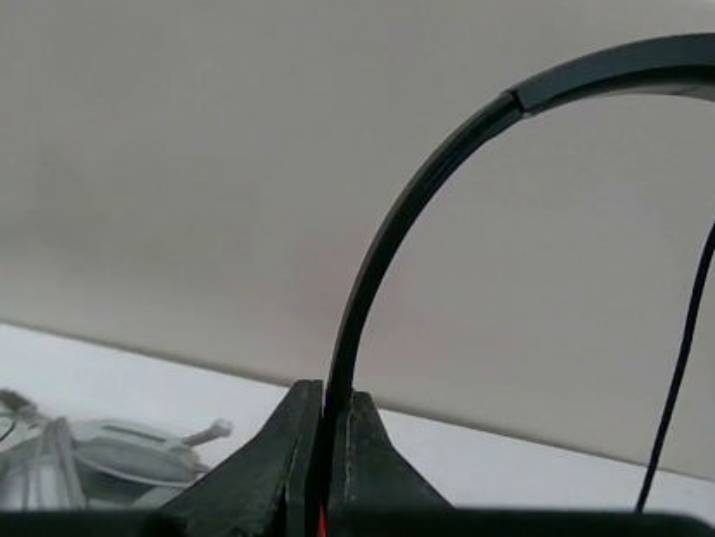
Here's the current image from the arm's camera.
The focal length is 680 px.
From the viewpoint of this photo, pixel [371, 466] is 9.5 cm away.
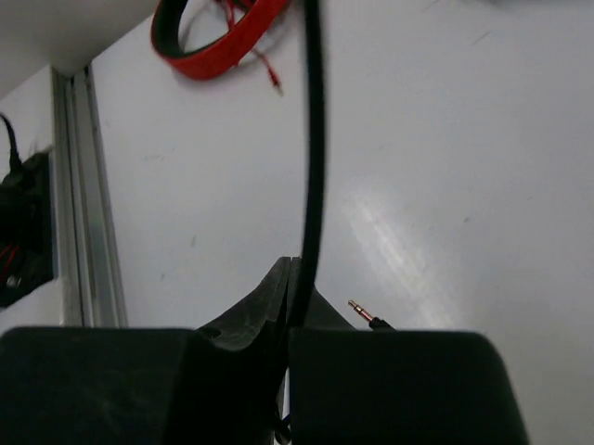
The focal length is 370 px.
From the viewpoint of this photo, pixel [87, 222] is 39.5 cm away.
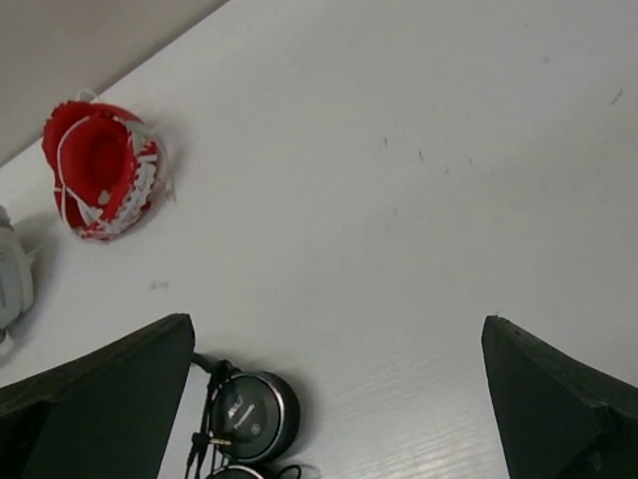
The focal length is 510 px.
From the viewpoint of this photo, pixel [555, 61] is 38.8 cm away.
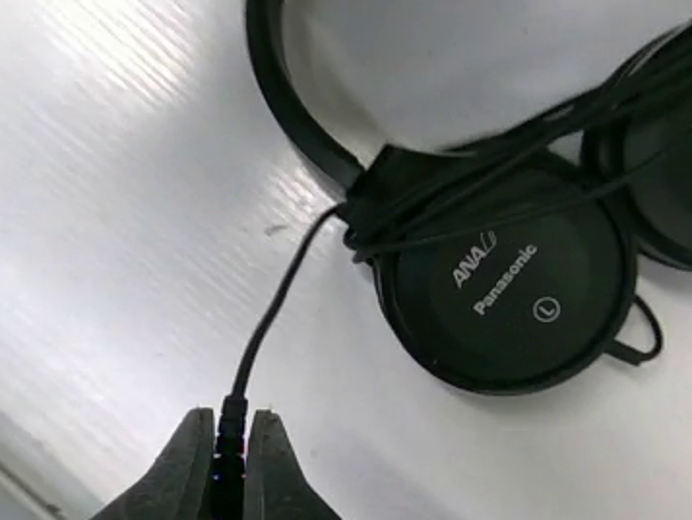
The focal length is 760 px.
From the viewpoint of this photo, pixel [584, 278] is 20.5 cm away.
